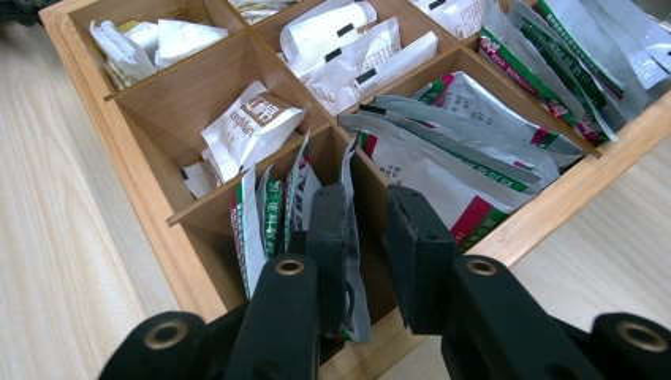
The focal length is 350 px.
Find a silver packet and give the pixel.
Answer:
[352,241]

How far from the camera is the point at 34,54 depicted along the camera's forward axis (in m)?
0.265

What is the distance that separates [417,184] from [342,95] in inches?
2.53

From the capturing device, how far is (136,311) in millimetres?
180

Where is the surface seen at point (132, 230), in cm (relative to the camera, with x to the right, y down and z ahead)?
(-11.8, 2.4, 19.9)

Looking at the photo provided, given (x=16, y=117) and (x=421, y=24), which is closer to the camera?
(x=421, y=24)

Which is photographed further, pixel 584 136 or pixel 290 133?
pixel 290 133

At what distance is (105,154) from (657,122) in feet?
0.945

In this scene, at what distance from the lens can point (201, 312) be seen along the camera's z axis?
0.352 ft

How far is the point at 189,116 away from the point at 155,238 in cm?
8.2

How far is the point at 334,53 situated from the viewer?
0.529 ft

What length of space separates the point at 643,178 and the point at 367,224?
0.172m

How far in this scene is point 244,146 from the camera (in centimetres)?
15.3

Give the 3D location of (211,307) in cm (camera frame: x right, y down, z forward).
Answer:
(-3.9, 3.7, 10.8)

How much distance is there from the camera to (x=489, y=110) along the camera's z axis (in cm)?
14.0

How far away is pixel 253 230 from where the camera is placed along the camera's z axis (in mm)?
107

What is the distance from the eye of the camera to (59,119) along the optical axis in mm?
237

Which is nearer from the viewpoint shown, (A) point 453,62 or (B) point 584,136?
(B) point 584,136
